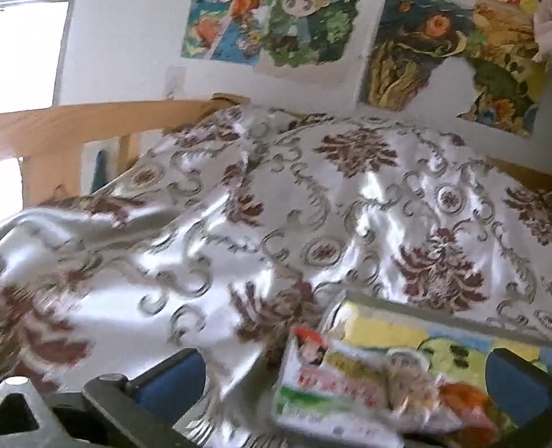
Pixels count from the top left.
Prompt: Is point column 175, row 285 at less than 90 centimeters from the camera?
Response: yes

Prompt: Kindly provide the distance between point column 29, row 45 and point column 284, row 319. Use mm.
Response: I get 1496 millimeters.

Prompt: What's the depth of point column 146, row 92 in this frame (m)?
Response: 1.296 meters or so.

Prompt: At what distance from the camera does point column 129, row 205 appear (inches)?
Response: The depth is 19.5 inches.

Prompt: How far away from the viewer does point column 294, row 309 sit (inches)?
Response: Depth: 19.8 inches.

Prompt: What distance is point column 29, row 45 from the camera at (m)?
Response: Point column 29, row 45 sits about 1.339 meters away.

